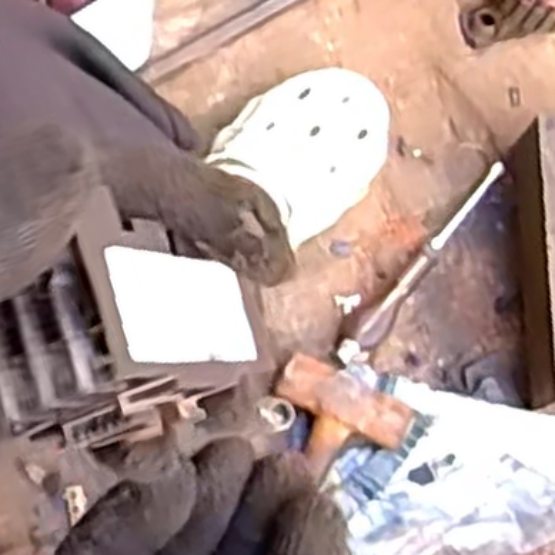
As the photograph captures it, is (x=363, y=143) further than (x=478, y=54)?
No

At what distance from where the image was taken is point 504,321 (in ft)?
2.654

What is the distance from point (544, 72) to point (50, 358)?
28.45 inches

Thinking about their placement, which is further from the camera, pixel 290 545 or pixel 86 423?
pixel 290 545

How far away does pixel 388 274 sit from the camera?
2.658 ft

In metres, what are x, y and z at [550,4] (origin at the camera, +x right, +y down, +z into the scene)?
(0.213, -0.213, 0.824)

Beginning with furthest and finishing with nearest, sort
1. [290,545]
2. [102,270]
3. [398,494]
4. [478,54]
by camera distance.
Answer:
1. [478,54]
2. [398,494]
3. [290,545]
4. [102,270]

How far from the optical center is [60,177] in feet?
0.641

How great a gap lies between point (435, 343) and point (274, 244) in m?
0.585

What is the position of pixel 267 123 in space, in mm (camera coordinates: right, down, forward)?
(-8, -115, 777)

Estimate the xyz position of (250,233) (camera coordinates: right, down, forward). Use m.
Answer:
(-0.006, -0.010, 0.231)

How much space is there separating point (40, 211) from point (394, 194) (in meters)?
0.651

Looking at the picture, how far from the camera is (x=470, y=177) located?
0.834m

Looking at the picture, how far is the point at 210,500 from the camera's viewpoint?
0.286 meters

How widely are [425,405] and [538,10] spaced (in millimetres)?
324

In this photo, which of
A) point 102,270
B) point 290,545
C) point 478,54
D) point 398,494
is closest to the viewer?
point 102,270

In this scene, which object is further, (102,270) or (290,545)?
(290,545)

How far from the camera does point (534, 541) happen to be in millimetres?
756

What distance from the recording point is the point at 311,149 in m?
0.766

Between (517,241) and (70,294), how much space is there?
64.6cm

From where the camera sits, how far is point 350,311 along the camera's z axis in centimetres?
80.2

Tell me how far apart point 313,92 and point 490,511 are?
0.336 metres

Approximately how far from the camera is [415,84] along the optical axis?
858 millimetres
